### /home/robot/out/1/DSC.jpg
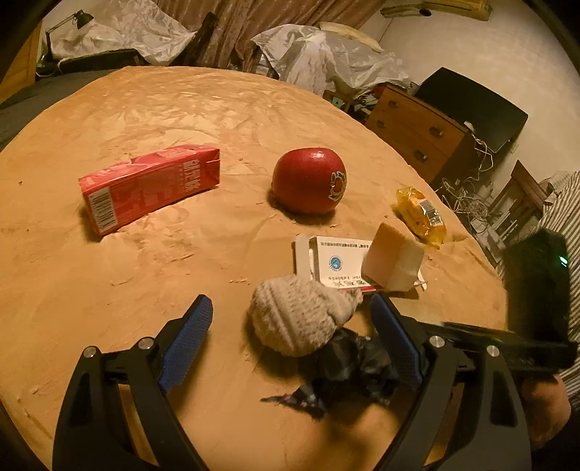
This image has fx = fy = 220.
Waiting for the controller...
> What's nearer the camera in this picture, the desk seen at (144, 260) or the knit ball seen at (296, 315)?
knit ball
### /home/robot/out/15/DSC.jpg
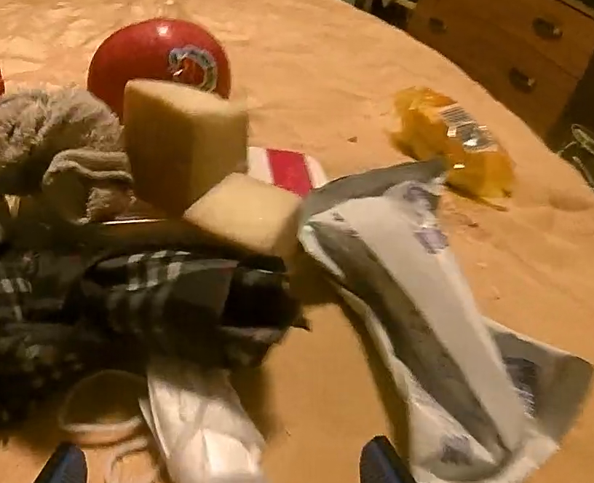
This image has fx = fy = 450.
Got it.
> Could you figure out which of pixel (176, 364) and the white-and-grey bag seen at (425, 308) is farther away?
white-and-grey bag seen at (425, 308)
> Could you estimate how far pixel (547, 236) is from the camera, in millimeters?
298
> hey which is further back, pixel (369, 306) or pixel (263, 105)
pixel (263, 105)
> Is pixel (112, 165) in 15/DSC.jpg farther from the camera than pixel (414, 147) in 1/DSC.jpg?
no
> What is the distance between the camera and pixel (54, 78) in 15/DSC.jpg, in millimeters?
282
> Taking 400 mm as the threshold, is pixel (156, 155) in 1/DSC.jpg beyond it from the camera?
no
